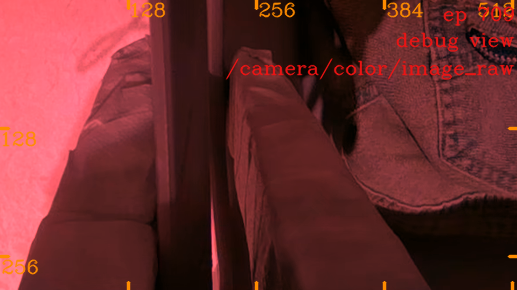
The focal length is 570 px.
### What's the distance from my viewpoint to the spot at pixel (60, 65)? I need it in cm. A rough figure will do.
61 cm.

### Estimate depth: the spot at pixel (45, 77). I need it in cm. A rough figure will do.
61 cm.

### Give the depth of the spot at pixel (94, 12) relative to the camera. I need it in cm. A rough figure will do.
60 cm.

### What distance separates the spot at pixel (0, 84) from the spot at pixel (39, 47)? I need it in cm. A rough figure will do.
7 cm.

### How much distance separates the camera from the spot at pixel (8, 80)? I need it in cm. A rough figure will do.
61 cm.

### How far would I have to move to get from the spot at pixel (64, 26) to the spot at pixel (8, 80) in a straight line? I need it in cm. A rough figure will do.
10 cm.

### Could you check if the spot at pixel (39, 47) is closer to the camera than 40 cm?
Nope.

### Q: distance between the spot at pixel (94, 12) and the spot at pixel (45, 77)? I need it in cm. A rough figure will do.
10 cm.

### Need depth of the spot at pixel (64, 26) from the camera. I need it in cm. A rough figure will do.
60 cm.

